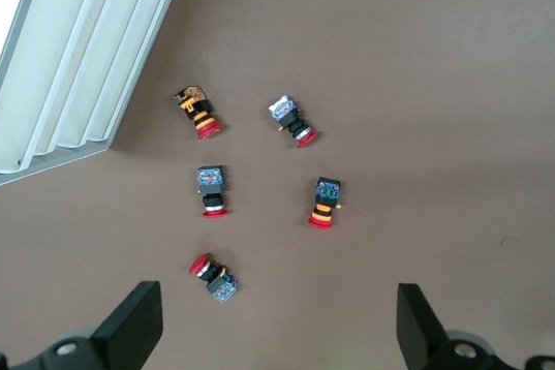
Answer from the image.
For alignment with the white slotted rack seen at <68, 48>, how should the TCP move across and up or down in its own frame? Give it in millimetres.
It's 232 mm left and 150 mm up.
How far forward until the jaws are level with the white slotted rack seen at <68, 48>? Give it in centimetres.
Looks like 25.7 cm.
